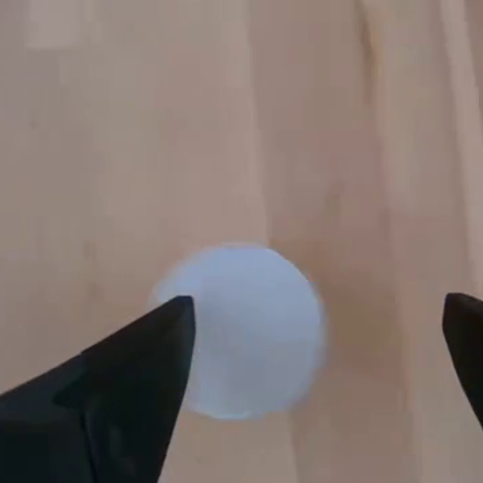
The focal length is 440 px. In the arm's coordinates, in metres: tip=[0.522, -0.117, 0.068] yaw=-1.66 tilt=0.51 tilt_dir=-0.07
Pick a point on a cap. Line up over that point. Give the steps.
Cap: pixel (240, 329)
Going straight down, the gripper lands at: (326, 316)
Error right in the image ≈ -0.023 m
Error up in the image ≈ -0.004 m
Image right, in the arm's axes = (cos(yaw), sin(yaw)) = (cos(-1.66), sin(-1.66)) = (-0.089, -0.996)
Image up, in the arm's axes = (-sin(yaw), cos(yaw)) = (0.996, -0.089)
Move = error right × image right + error up × image up = -0.023 × (-0.089, -0.996) + (-0.004) × (0.996, -0.089) = (-0.002, 0.023) m
New position = tip + move = (0.522, -0.117) + (-0.002, 0.023) = (0.520, -0.094) m
Distance to move = √((-0.002)² + 0.023²) = 0.023 m
Already lined up (within 0.02 m)? 0.023 ≥ 0.02, so no
